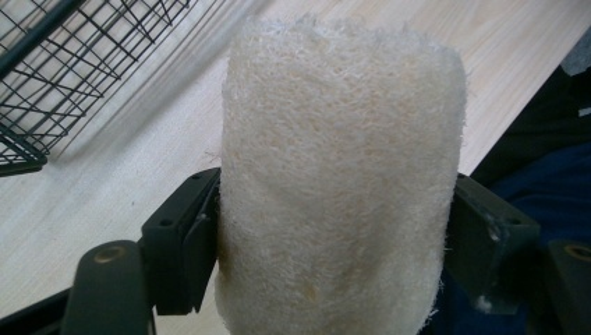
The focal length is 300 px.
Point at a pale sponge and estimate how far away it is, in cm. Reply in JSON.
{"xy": [346, 94], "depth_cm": 5.8}
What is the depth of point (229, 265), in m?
0.077
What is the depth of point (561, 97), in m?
0.284
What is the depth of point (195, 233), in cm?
7.1
